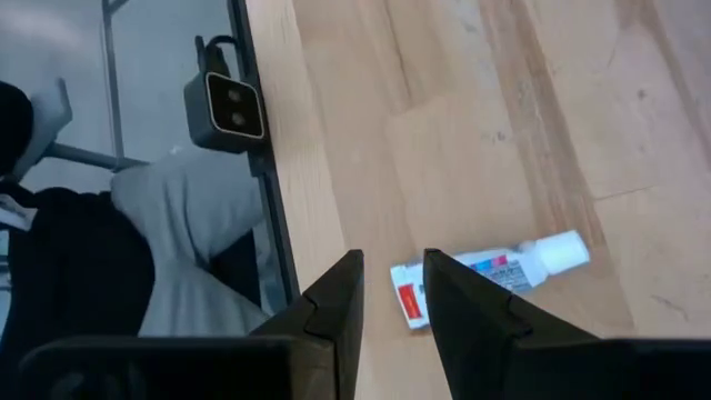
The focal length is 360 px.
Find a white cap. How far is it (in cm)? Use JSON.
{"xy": [561, 249], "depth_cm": 16.1}
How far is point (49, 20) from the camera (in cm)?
227.0
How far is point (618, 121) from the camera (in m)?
0.17
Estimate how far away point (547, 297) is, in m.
0.18
